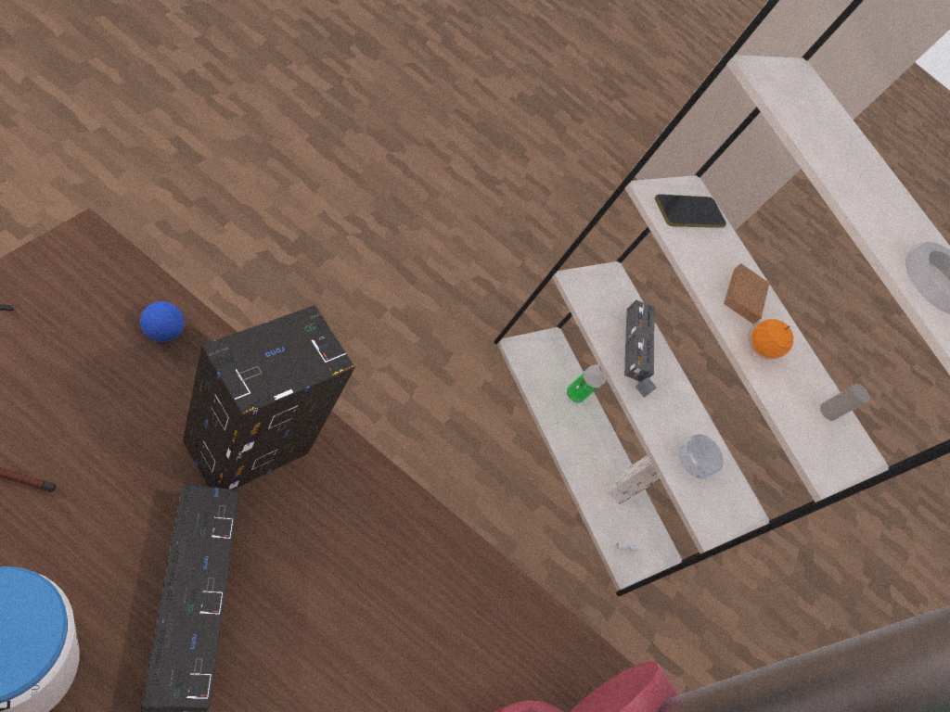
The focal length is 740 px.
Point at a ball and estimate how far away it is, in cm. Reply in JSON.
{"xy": [161, 322], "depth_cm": 70.7}
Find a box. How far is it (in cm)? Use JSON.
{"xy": [263, 397], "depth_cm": 55.2}
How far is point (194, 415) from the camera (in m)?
0.635
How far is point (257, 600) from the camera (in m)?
0.651
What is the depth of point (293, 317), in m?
0.596
